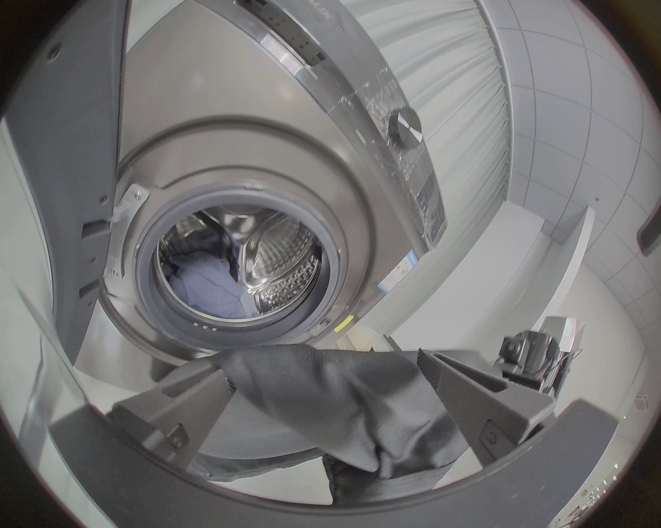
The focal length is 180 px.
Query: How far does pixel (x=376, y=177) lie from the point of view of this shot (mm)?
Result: Maybe 228 millimeters.
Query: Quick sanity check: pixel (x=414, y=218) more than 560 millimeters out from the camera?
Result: No.
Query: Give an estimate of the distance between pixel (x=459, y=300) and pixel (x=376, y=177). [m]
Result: I'd say 2.457 meters.
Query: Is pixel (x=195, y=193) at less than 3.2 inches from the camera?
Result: No.
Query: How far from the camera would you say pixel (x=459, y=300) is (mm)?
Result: 1982 millimeters from the camera.
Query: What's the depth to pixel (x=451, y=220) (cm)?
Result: About 143.9 centimeters from the camera.
